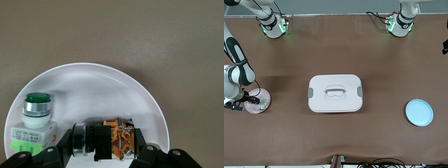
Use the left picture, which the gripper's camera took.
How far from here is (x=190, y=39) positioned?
0.509 feet

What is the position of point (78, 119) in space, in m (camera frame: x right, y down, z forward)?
(-0.043, 0.044, 0.170)

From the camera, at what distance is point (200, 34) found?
154mm

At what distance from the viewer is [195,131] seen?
0.17 meters

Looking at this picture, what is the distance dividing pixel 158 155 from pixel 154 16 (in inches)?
5.62

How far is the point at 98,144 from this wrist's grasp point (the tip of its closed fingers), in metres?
0.02

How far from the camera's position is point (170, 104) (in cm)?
16.5

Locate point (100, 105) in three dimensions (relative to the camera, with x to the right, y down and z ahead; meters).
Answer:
(-0.015, 0.026, 0.166)

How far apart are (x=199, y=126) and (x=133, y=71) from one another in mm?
107

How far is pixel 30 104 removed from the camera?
14.6cm

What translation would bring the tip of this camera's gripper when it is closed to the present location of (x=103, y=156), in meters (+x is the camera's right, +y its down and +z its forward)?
(0.001, 0.016, -0.022)

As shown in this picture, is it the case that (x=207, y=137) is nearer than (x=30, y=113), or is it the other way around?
(x=30, y=113)

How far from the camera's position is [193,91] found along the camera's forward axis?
0.16 meters

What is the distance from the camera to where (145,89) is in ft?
0.54

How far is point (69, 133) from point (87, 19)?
0.13 meters

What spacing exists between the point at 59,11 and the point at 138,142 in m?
0.17

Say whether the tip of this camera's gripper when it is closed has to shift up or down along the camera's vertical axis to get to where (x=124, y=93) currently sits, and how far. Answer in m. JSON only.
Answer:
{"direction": "up", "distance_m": 0.049}

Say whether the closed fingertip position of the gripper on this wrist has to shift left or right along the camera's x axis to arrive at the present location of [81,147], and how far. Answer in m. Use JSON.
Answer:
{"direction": "left", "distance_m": 0.021}

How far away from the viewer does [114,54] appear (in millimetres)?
161

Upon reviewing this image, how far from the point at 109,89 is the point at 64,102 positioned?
0.192 ft

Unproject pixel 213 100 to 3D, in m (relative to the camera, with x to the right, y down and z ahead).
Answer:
(0.122, 0.020, 0.162)

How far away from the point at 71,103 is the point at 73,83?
0.03 meters

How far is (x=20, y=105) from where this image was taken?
0.15m
